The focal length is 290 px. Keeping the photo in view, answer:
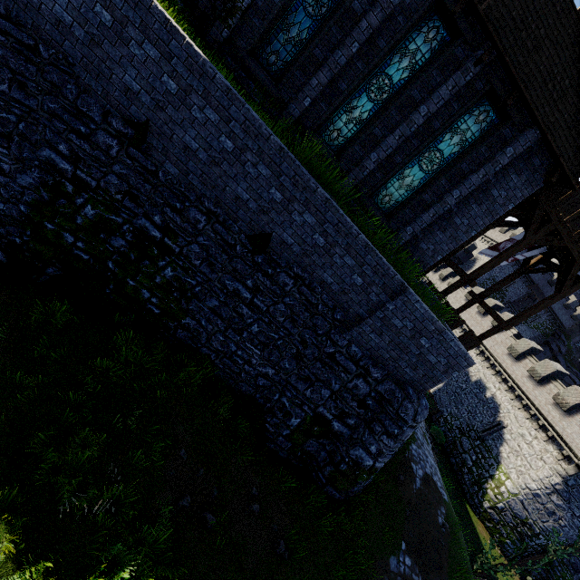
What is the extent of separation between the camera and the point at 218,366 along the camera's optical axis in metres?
8.37

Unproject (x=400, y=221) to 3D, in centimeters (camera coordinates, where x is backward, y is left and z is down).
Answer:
(-1120, -425, -264)

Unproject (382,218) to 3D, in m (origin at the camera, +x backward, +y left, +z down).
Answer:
(-11.06, -3.54, -2.71)

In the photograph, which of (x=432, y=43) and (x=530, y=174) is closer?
(x=432, y=43)

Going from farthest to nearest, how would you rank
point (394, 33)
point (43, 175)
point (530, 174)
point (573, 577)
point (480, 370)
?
point (480, 370) > point (573, 577) > point (530, 174) > point (394, 33) > point (43, 175)

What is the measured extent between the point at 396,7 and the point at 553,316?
2422 inches

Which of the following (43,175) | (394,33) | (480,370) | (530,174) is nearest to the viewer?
(43,175)

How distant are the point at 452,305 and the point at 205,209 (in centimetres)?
3875

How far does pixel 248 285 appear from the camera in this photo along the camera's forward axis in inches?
302

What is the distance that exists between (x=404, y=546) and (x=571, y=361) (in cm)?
6579

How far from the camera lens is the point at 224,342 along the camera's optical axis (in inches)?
320

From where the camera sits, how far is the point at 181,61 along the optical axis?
5.68 metres

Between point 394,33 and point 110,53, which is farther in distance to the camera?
point 394,33

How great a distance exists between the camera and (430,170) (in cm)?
1052

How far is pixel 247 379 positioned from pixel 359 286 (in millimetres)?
4237

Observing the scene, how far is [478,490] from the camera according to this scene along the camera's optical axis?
76.3 feet

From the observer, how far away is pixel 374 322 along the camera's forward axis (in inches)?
319

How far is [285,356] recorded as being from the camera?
8.48m

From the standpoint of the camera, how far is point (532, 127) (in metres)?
9.40

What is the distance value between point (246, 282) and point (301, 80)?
690 centimetres

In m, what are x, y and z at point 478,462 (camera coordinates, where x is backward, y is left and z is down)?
(-24.55, -15.92, 14.61)

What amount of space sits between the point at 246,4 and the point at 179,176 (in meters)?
5.98

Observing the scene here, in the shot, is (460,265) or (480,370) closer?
(480,370)
